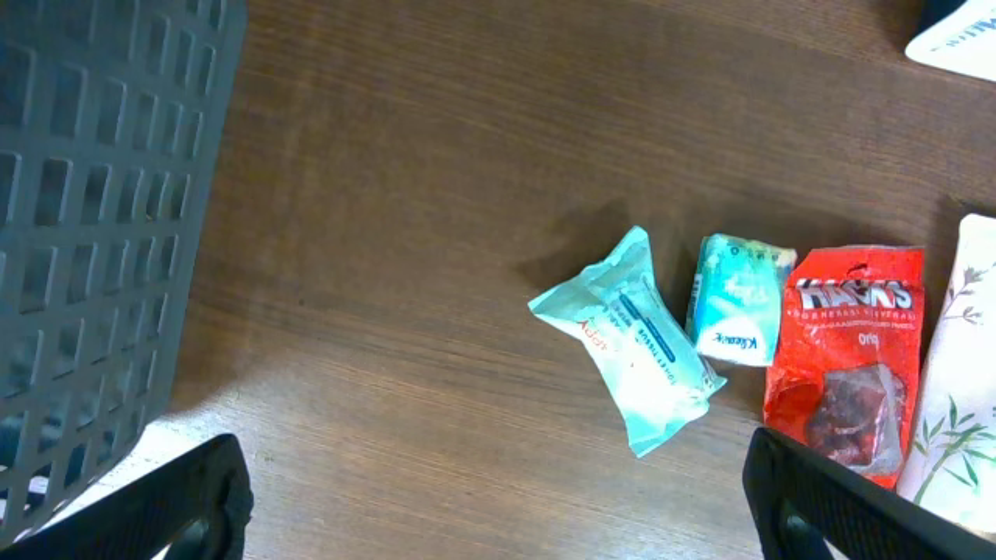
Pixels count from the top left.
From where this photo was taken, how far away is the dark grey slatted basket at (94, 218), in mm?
about 226 millimeters
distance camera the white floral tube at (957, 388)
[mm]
about 317 millimeters
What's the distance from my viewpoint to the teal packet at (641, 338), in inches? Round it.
about 12 inches
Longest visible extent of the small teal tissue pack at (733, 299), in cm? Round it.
about 8 centimeters
